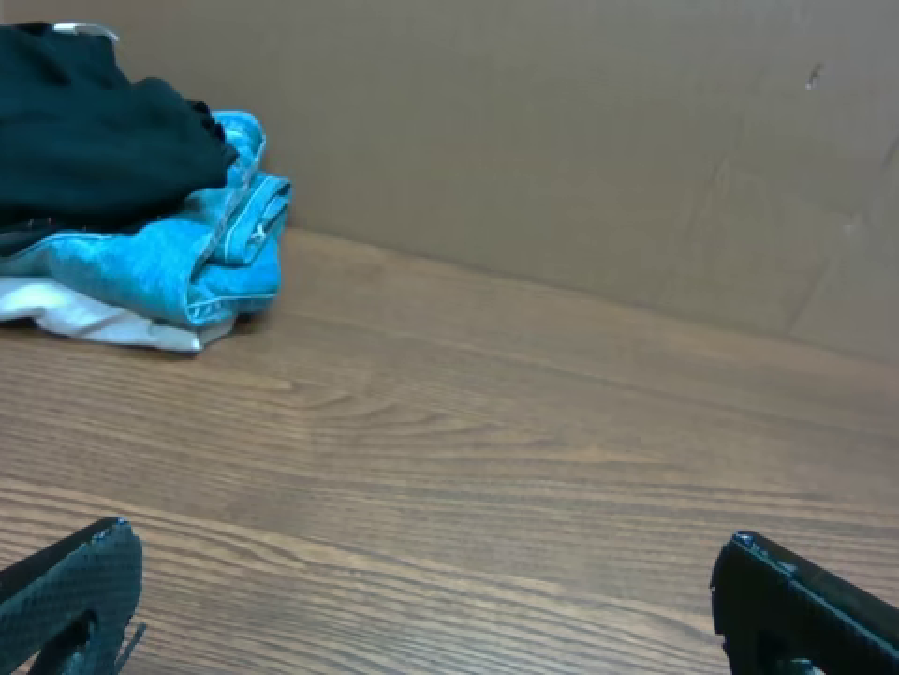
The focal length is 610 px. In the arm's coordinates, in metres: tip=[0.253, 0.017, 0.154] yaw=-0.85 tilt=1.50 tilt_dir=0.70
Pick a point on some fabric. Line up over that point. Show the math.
Fabric: at (45, 149)
Going straight down, the gripper lands: below the picture
Gap right in the picture ≈ -0.217 m
Gap up in the picture ≈ 0.291 m
Picture right, in the arm's axes = (cos(yaw), sin(yaw)) = (cos(-0.85), sin(-0.85)) = (0.660, -0.751)
Picture up, in the arm's axes = (-sin(yaw), cos(yaw)) = (0.751, 0.660)
Move = gap right × picture right + gap up × picture up = -0.217 × (0.660, -0.751) + 0.291 × (0.751, 0.660) = (0.075, 0.355) m
New position = tip + move = (0.253, 0.017) + (0.075, 0.355) = (0.328, 0.372) m
Distance to move = √(0.075² + 0.355²) = 0.363 m
Already lined up (within 0.02 m)? 0.363 ≥ 0.02, so no
